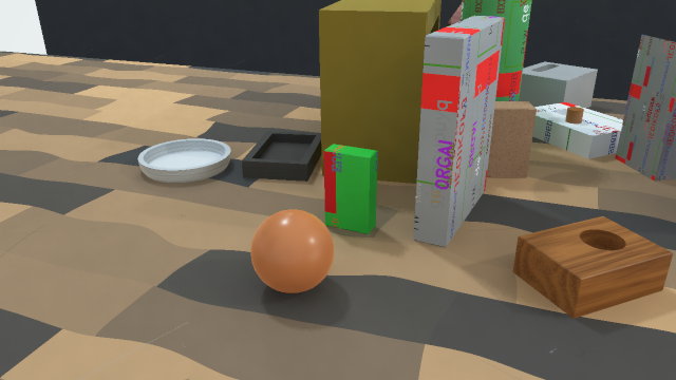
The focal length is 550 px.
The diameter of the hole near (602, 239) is 2.2 cm.
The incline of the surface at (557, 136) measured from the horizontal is 90 degrees.
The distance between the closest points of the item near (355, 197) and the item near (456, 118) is 2.7 cm.
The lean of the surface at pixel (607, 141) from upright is 0 degrees.
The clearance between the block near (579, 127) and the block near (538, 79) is 0.5 cm.
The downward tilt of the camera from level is 24 degrees.
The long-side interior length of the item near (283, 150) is 6.2 cm.
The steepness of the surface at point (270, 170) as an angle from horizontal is 90 degrees.
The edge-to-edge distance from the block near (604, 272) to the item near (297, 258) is 9.9 cm.
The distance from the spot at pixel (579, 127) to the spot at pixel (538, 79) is 10.9 cm.
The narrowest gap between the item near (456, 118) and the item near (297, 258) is 6.3 cm.
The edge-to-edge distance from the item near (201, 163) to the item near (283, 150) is 1.6 cm.
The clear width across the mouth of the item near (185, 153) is 6.5 cm.
